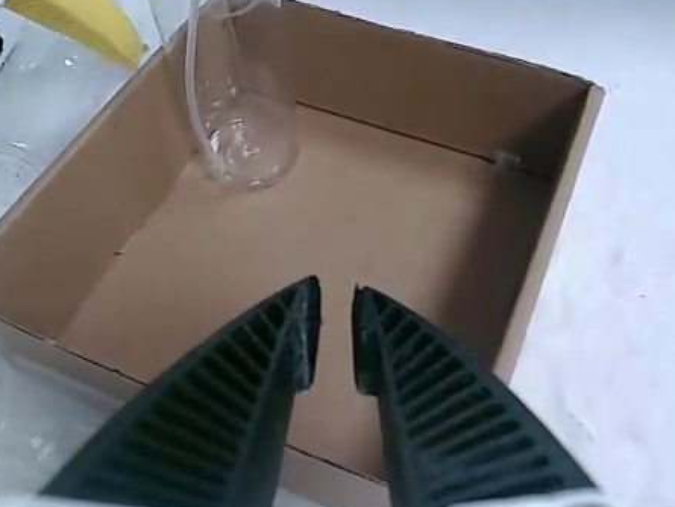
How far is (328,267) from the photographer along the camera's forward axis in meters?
0.26

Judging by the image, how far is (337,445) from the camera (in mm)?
222

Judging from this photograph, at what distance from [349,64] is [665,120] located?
15.0cm

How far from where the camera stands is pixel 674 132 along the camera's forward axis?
0.996ft

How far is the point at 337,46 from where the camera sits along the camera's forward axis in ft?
0.91

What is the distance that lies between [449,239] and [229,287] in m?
0.09

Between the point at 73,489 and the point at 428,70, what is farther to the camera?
the point at 428,70

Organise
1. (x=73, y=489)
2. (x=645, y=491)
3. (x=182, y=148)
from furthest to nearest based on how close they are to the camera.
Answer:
1. (x=182, y=148)
2. (x=645, y=491)
3. (x=73, y=489)

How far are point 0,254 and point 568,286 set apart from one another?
196 millimetres

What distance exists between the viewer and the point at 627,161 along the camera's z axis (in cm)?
29.4

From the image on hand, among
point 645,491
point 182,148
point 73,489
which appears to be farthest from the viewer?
point 182,148

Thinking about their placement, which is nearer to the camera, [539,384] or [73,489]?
[73,489]

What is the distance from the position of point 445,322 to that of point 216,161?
11.1 centimetres

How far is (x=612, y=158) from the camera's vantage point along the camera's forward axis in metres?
0.29

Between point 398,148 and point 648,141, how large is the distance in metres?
0.11

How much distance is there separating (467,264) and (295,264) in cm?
6.7

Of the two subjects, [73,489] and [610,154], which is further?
[610,154]

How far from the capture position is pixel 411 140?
30.2cm

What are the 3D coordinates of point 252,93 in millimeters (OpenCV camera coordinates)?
(-31, -58, 248)

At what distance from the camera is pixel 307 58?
28.9cm

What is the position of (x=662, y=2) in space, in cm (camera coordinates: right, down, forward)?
(17.7, -13.7, 36.2)

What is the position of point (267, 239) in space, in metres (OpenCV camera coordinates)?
(-0.028, -0.006, 0.274)

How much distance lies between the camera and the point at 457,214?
277mm
